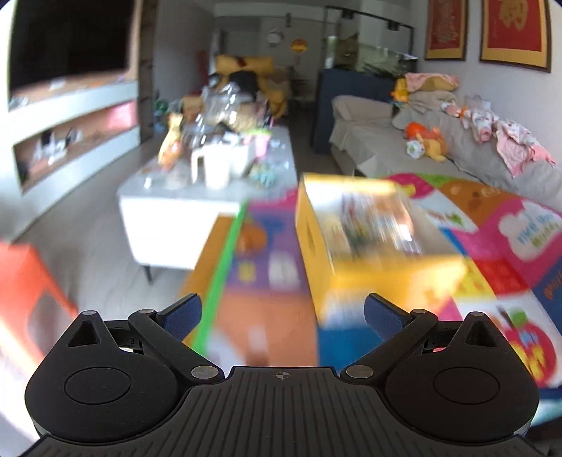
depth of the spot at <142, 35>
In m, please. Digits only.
2.103
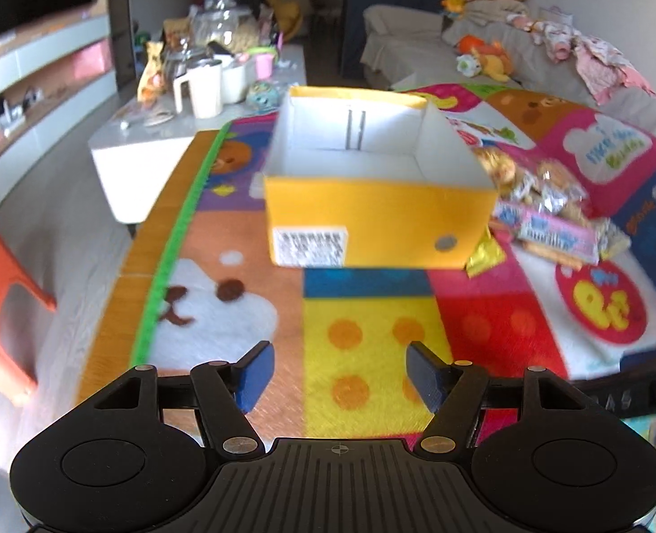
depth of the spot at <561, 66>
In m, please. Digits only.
0.962
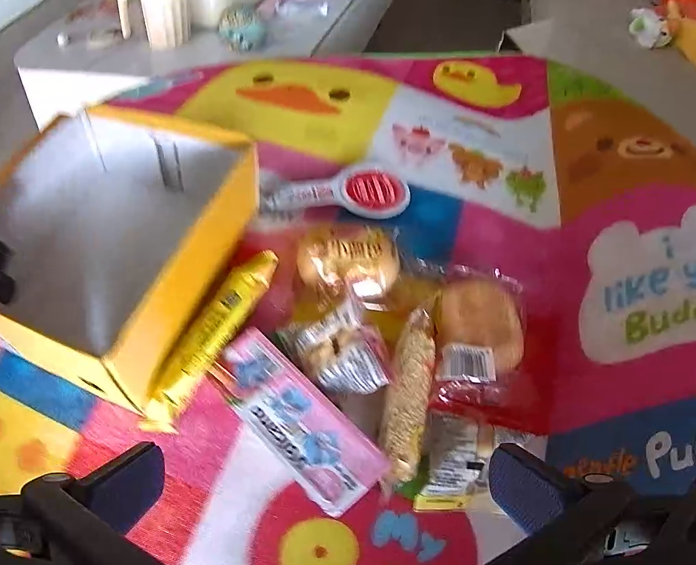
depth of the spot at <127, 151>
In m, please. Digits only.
0.381
